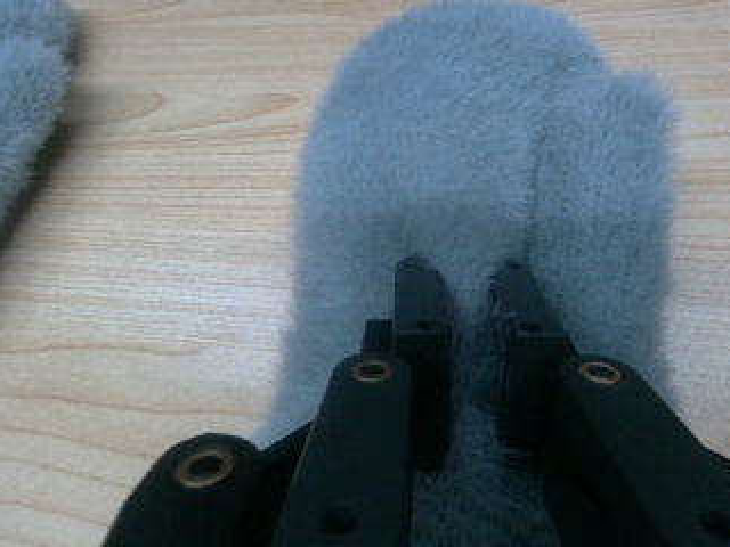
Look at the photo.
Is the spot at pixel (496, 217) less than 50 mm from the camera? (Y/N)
N.
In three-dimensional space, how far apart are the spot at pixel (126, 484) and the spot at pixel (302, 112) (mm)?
Approx. 124 mm.
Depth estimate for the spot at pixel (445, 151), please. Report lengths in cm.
Approx. 10.9 cm.
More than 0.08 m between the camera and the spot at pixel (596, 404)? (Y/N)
N.
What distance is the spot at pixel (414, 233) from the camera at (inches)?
Approx. 4.0 in.
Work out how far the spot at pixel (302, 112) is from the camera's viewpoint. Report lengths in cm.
Approx. 17.6 cm.
